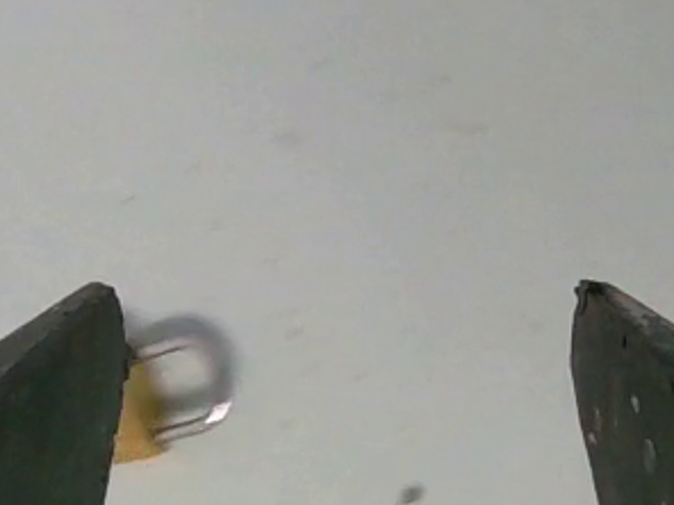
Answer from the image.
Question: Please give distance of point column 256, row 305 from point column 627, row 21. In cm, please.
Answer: 13.2 cm

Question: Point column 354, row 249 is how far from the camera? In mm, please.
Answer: 264 mm

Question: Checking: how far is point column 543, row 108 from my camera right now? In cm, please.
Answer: 22.8 cm

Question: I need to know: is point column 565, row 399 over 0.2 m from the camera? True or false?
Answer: true

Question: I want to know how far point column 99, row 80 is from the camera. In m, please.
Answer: 0.301 m

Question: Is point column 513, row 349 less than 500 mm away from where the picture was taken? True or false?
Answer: true

